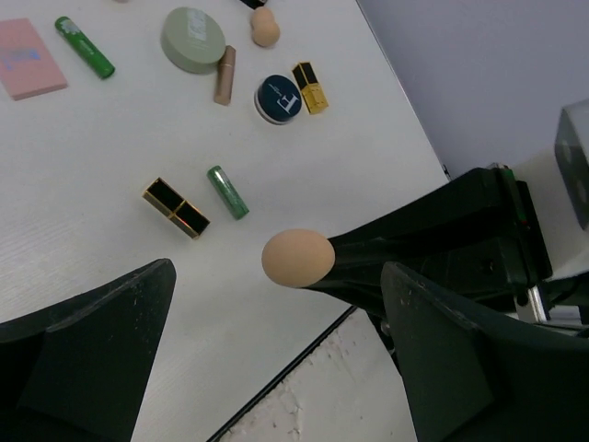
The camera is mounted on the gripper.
> Would the green tube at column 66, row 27 have to move rightward in the picture to reach its centre?
(A) yes
(B) no
A
> Starting at the green tube in the picture, which direction, right or left, leads horizontally to the blue compact?
(A) left
(B) right
B
> Treated as a south-up map, would the blue compact lie to the north of the green tube?
(A) no
(B) yes
B
> Would the green tube have a bigger row number than the blue compact in an image array where row 0 is the top?
(A) no
(B) yes
A
